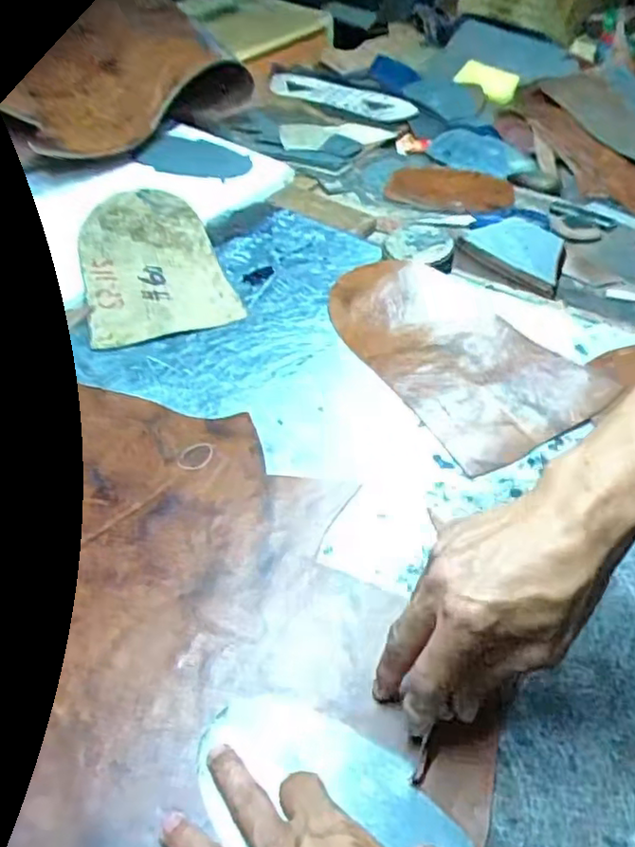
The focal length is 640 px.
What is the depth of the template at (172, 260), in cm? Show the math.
Edge pixels: (90, 345), (246, 311)
Actual span ≈ 17.7 cm
Span in the image = √((246 - 90)² + (345 - 311)²) = 160 px
Depth = focal length · actual span / span in the image = 640 · 17.7 / 160 = 70.8 cm
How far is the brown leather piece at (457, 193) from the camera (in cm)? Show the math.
Edge pixels: (388, 180), (514, 200)
Actual span ≈ 17.4 cm
Span in the image = √((514 - 388)² + (200 - 180)²) = 128 px
Depth = focal length · actual span / span in the image = 640 · 17.4 / 128 = 87.0 cm
